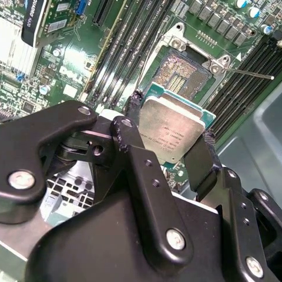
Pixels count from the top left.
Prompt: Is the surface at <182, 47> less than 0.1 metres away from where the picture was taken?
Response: No.

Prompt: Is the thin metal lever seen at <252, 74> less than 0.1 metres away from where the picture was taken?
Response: No.

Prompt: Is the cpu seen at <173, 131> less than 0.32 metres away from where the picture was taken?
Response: Yes.

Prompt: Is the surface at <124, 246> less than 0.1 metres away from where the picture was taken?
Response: Yes.

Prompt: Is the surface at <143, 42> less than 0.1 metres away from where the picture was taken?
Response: No.

